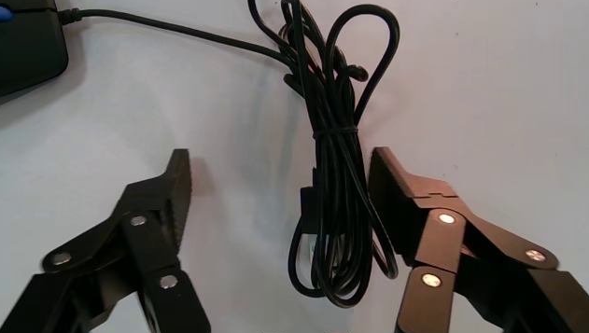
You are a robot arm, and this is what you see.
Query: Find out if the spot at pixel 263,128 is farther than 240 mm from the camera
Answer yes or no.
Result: No
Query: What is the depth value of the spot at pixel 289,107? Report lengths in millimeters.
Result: 178 mm or so.
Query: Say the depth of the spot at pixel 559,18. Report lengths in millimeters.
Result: Estimated at 190 mm.
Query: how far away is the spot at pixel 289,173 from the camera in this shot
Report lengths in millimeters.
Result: Estimated at 176 mm.
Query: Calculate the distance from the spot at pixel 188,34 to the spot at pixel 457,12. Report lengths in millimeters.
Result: Best guess: 122 mm.
